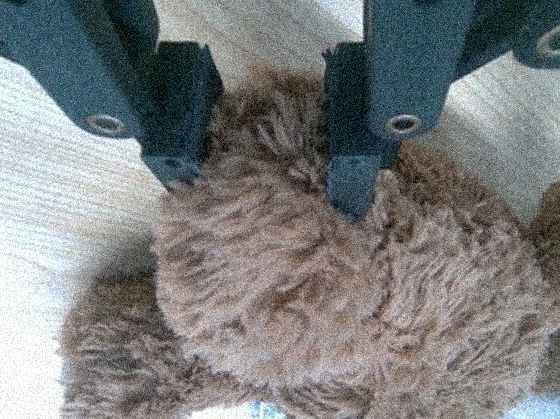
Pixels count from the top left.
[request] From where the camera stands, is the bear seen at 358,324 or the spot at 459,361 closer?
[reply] bear seen at 358,324
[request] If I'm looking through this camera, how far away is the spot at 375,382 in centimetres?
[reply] 13.2
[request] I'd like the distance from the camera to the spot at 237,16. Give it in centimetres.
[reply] 14.3
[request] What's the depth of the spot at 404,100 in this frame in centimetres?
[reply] 6.4
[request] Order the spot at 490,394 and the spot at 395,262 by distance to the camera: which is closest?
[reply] spot at 395,262
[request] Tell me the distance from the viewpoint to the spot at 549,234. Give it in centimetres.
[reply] 16.4
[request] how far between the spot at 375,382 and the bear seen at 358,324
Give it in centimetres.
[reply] 4.8
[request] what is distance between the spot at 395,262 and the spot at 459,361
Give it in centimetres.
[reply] 5.8
